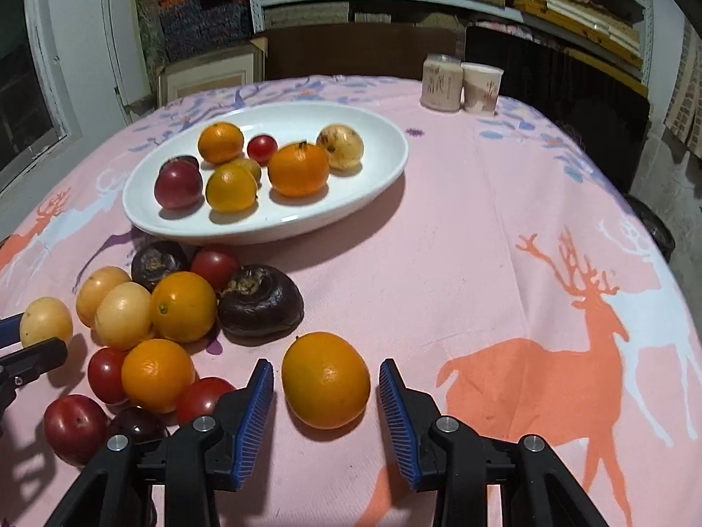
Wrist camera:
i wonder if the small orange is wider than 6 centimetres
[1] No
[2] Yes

1

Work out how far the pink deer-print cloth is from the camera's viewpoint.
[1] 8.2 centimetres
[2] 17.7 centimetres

2

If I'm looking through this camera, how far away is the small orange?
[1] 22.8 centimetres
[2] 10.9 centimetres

2

